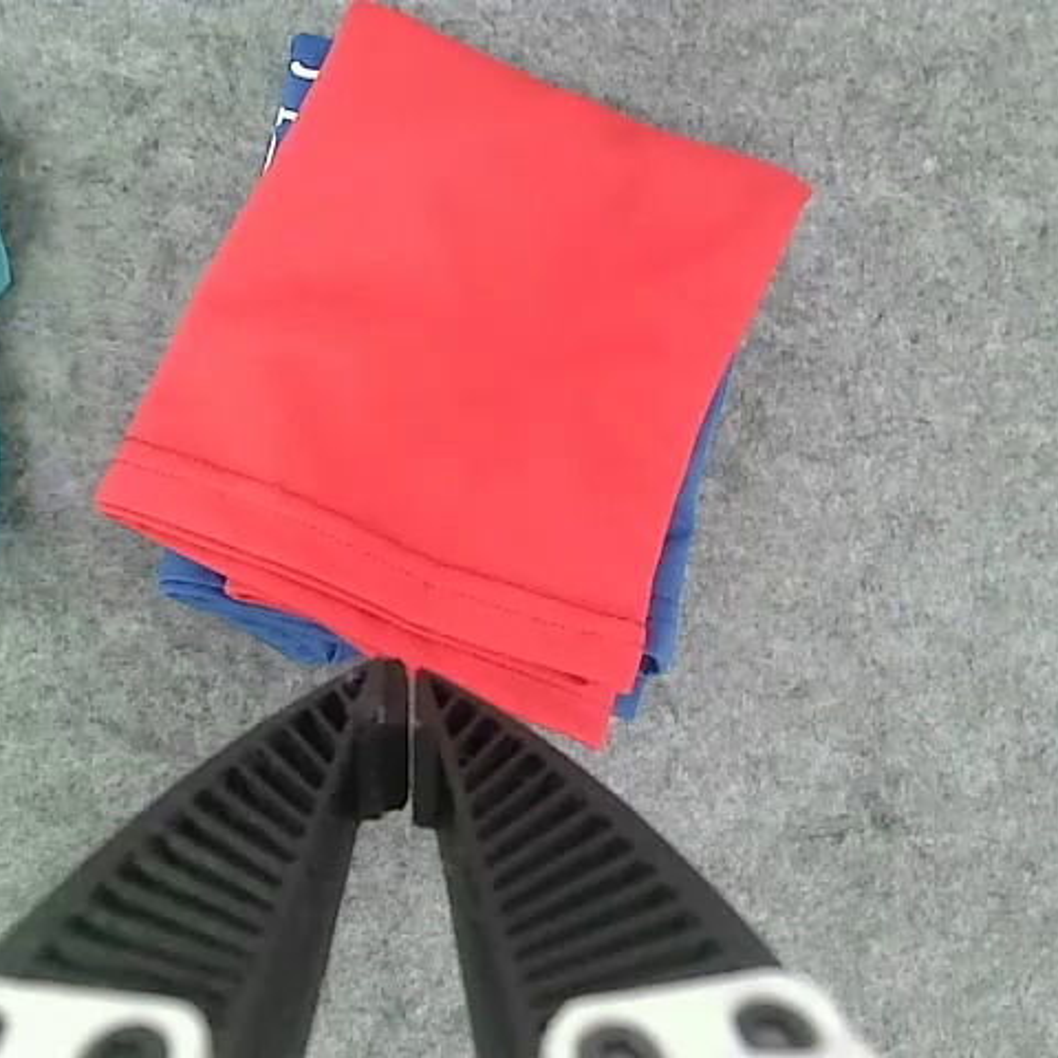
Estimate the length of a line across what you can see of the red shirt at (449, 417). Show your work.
Actual size ~ 15.9 cm
Edges: (355, 649), (580, 98)
Size in pixels = sqrt((580 - 355)**2 + (649 - 98)**2) = 595 px
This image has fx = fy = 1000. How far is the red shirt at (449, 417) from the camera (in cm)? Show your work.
Depth = focal length * actual size / size in pixels = 1000 * 15.9 / 595 = 26.7 cm
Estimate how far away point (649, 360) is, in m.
0.259
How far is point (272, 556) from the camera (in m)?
0.237
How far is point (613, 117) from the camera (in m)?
0.272
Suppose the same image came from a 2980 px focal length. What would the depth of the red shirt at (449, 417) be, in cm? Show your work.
Depth = focal length * actual size / size in pixels = 2980 * 15.9 / 595 = 79.6 cm
